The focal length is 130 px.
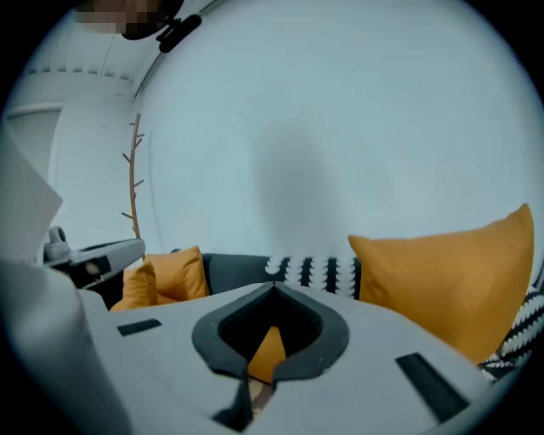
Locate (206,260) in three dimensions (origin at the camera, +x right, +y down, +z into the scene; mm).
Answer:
(-280, 178, 491)

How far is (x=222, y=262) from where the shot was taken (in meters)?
0.463

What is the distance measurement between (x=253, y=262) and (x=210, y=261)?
0.212m

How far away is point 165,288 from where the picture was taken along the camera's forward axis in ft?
1.186

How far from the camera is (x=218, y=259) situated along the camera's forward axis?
0.484 metres

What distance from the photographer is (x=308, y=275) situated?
311 millimetres

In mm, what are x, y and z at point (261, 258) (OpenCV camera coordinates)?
(-41, 136, 417)

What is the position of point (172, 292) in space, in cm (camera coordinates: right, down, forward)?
(-37.6, 27.9, 36.7)

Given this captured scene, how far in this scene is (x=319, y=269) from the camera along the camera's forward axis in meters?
0.314

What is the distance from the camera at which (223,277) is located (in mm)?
433

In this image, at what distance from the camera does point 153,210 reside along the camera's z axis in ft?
2.361

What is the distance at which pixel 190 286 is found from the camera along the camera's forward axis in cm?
39.0

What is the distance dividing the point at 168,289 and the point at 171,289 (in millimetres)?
12

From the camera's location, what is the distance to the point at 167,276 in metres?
0.376
